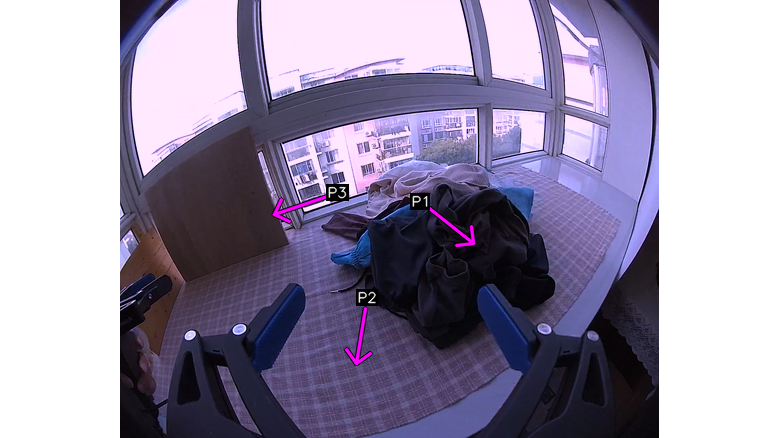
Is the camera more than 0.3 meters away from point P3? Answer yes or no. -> yes
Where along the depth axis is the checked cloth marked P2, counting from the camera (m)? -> 0.310 meters
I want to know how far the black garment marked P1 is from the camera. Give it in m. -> 0.313 meters
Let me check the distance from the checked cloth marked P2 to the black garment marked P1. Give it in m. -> 0.294 meters
